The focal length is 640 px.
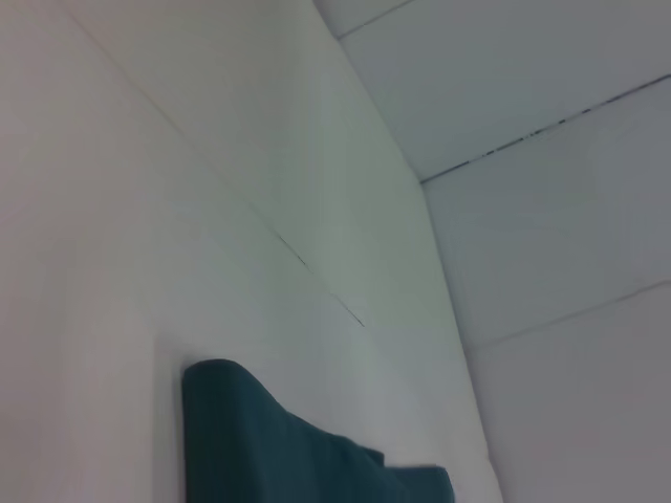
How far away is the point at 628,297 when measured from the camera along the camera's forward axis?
39.00 inches

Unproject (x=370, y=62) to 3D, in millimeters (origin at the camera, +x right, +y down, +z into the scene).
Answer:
(70, -325, 1075)

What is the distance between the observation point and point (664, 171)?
106.5cm

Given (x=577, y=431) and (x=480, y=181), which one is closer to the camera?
(x=577, y=431)

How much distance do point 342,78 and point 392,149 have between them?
0.697 ft

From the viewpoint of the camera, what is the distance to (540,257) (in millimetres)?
1094

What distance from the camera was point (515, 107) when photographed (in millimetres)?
1173

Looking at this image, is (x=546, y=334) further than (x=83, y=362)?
Yes

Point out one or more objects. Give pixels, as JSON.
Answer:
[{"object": "shirt", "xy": [284, 457]}]

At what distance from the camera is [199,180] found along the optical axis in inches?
16.26

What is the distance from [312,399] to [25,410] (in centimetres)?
24.6

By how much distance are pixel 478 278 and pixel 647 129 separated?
15.21 inches

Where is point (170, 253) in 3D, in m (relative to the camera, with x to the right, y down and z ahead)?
(-0.086, -0.002, 0.349)

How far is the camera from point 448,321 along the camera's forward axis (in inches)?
40.90

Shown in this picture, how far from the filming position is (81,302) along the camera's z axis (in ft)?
0.892

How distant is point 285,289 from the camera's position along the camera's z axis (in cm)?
47.6

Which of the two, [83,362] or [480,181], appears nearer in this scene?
[83,362]

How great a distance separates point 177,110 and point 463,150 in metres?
0.900
